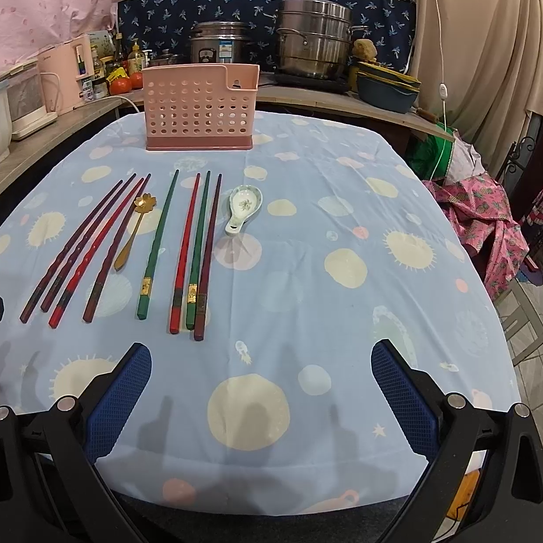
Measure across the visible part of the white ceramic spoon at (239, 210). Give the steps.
Physical span ≈ 3.3 cm
Edge pixels: (227, 209), (256, 212)
Span in the image = √((256 - 227)² + (212 - 209)²) = 29 px
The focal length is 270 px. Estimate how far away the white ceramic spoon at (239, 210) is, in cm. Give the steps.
Distance from the camera = focal length × physical span / span in the image = 270 × 3.3 / 29 = 30.7 cm
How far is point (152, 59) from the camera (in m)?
0.895
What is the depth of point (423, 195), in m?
0.380
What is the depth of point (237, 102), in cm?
36.5
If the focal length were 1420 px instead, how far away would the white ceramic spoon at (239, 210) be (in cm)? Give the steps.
Distance from the camera = focal length × physical span / span in the image = 1420 × 3.3 / 29 = 161.6 cm
